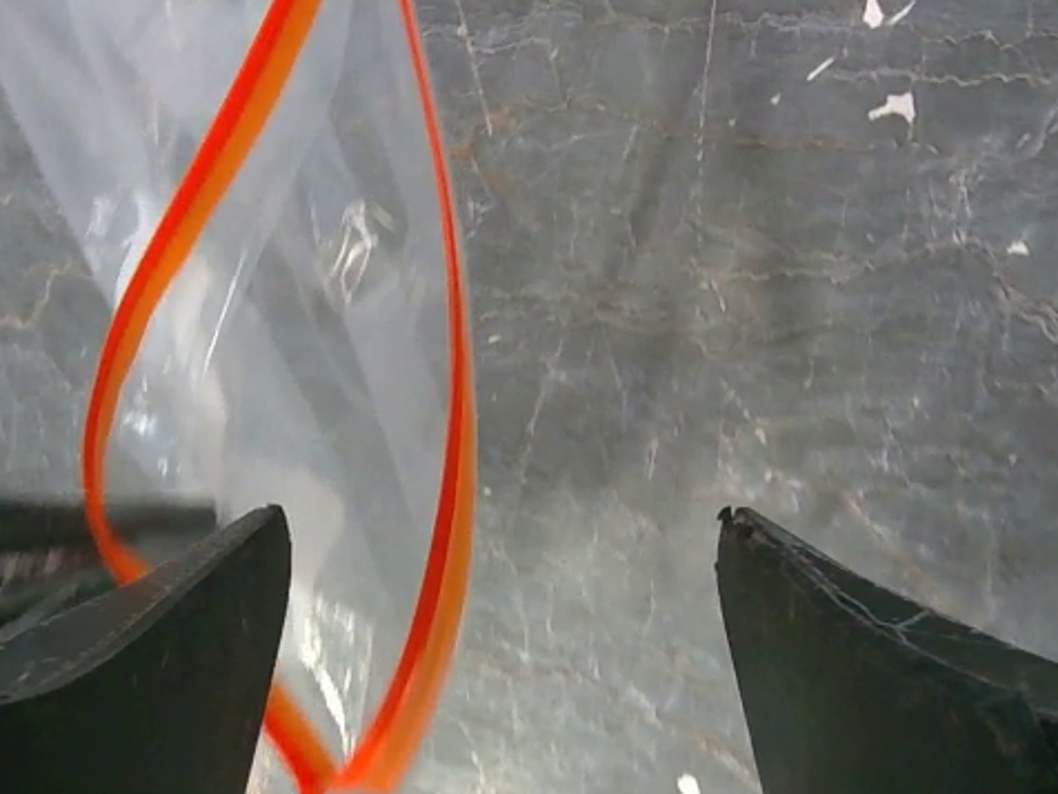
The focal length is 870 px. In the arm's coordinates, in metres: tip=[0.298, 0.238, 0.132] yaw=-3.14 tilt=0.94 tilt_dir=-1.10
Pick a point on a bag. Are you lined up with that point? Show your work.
Bag: at (212, 72)
Going straight down, the gripper lands at: (717, 449)
Gap right in the image ≈ -0.207 m
Gap up in the image ≈ 0.137 m
Image right, in the arm's axes = (cos(yaw), sin(yaw)) = (cos(-3.14), sin(-3.14)) = (-1.000, -0.002)
Image up, in the arm's axes = (-sin(yaw), cos(yaw)) = (0.002, -1.000)
Move = gap right × image right + gap up × image up = -0.207 × (-1.000, -0.002) + 0.137 × (0.002, -1.000) = (0.207, -0.137) m
New position = tip + move = (0.298, 0.238) + (0.207, -0.137) = (0.505, 0.101) m
Distance to move = √(0.207² + (-0.137)²) = 0.248 m
Lined up (within 0.02 m)? 0.248 ≥ 0.02, so no
